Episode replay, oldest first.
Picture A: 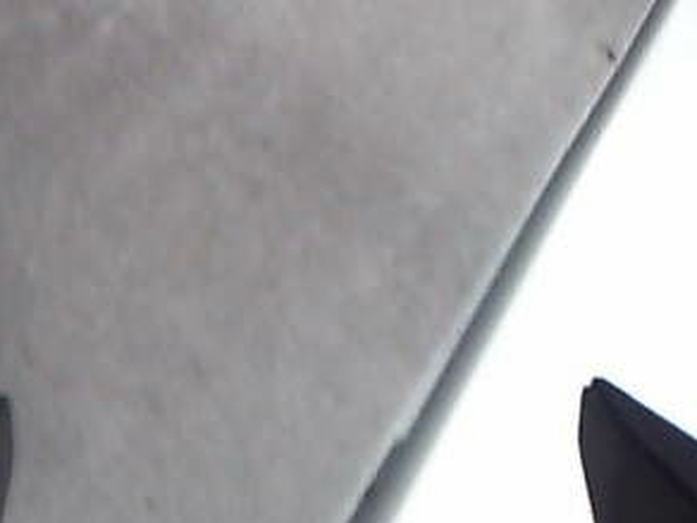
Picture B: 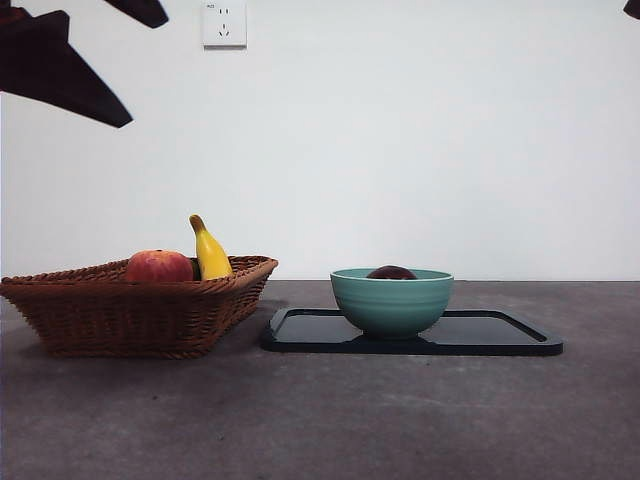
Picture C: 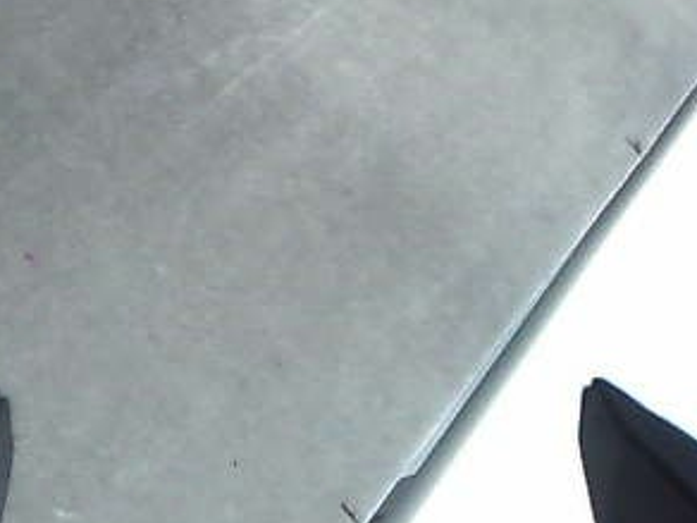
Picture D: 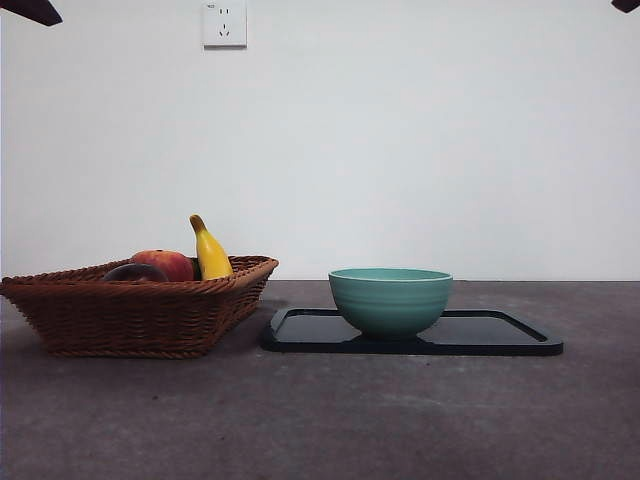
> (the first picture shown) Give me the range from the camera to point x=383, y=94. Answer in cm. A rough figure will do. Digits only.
36
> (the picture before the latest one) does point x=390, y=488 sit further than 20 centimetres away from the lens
yes
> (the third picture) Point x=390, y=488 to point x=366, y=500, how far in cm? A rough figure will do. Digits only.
1
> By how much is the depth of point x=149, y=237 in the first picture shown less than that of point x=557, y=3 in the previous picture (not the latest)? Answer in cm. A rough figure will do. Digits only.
19
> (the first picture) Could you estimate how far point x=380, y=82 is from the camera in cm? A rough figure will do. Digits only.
36
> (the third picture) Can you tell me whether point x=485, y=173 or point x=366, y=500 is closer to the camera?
point x=366, y=500
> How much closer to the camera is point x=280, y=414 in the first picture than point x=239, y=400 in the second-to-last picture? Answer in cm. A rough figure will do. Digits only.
6
